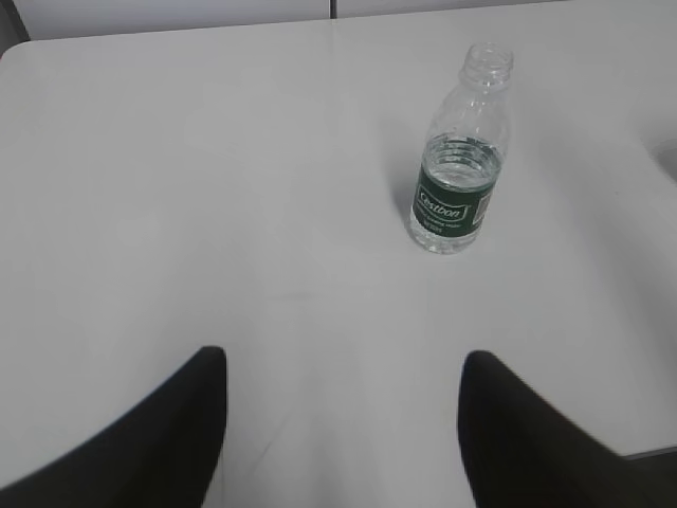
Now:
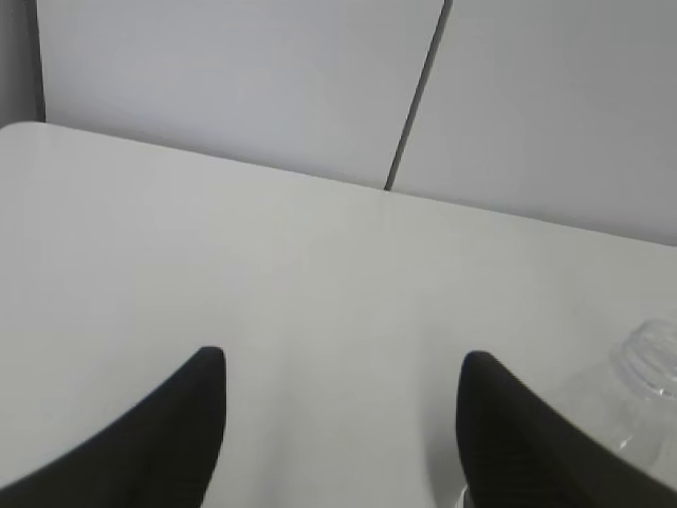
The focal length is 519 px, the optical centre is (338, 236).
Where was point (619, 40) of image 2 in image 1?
out of view
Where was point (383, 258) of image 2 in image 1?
[341, 77]
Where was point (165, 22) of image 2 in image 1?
out of view
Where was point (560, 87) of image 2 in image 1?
out of view
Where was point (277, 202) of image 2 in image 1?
[244, 55]
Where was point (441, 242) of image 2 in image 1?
[388, 51]
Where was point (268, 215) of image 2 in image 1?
[240, 67]
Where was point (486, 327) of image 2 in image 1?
[430, 108]
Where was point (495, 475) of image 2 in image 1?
on the gripper
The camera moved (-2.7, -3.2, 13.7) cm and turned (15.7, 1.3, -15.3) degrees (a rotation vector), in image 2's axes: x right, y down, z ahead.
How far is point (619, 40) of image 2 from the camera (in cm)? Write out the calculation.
In image 1: out of view, so can't triangulate
Depth ≈ 52.7 cm
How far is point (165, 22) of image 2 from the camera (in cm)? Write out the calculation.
In image 1: out of view, so can't triangulate
Depth ≈ 52.4 cm
